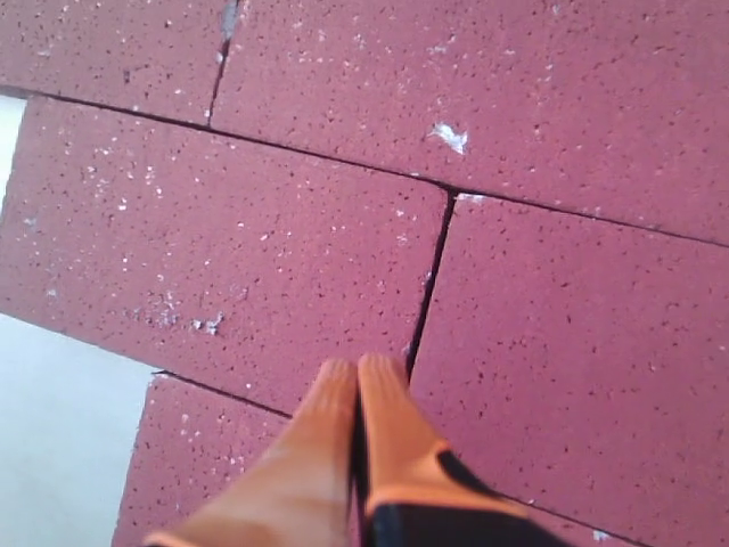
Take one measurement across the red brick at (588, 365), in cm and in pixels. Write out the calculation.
Actual size ≈ 11.6 cm
Edges: (558, 511), (618, 227)
Size in pixels = √((618 − 558)² + (511 − 227)²) = 290 px
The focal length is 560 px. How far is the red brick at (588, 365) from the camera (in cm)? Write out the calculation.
Distance from the camera = focal length × actual size / size in pixels = 560 × 11.6 / 290 = 22.4 cm
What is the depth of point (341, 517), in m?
0.06
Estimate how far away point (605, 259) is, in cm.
22.5
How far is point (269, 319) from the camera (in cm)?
26.5
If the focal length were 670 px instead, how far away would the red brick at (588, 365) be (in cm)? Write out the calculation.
Distance from the camera = focal length × actual size / size in pixels = 670 × 11.6 / 290 = 26.8 cm
